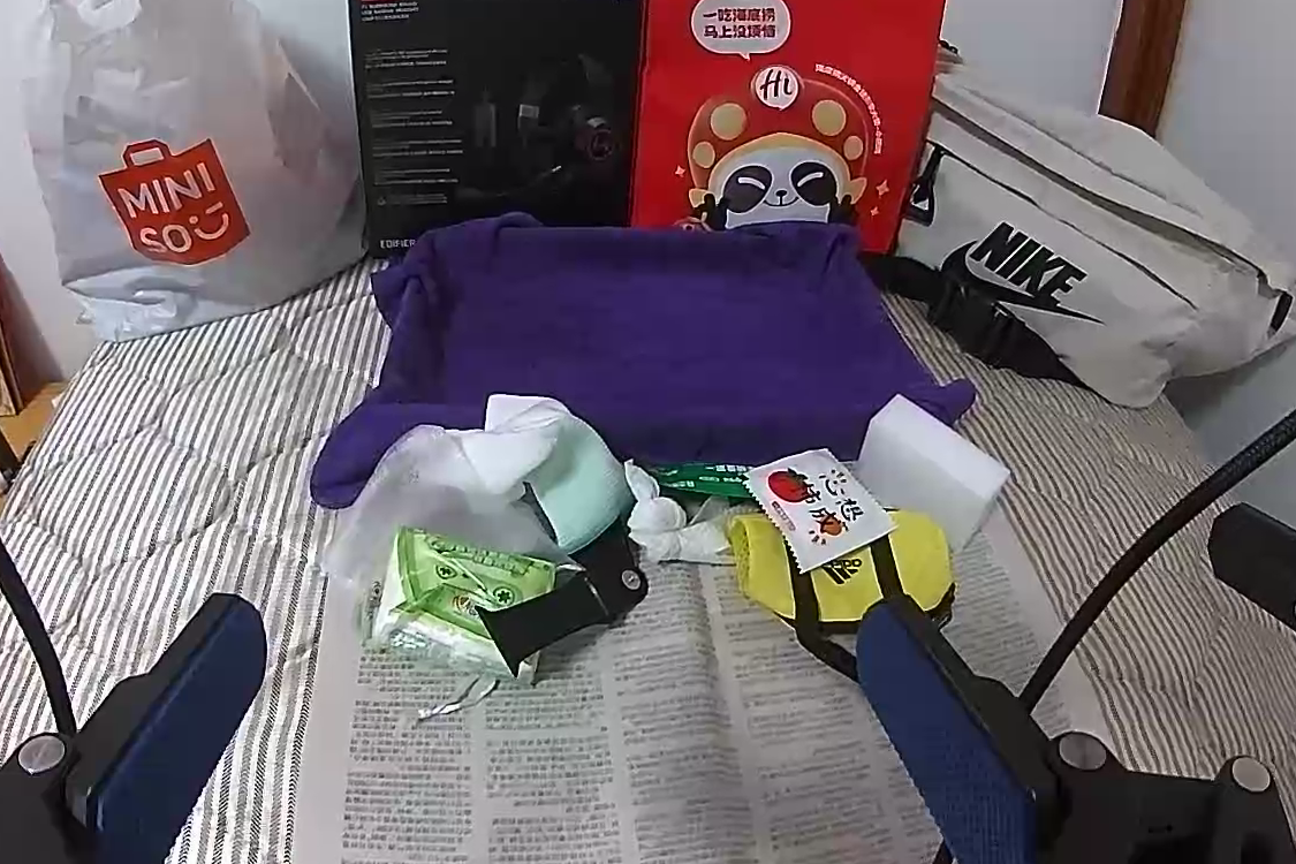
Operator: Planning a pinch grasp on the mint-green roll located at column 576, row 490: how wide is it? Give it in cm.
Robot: ~4.4 centimetres
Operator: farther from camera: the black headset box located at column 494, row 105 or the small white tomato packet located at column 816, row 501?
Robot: the black headset box
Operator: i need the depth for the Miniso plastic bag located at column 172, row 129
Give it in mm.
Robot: ~360 millimetres
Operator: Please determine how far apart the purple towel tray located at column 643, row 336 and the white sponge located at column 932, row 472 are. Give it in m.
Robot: ~0.220 metres
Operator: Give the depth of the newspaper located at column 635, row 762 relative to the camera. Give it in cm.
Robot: ~26.4 centimetres
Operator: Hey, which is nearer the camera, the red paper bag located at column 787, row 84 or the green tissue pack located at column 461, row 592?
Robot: the green tissue pack
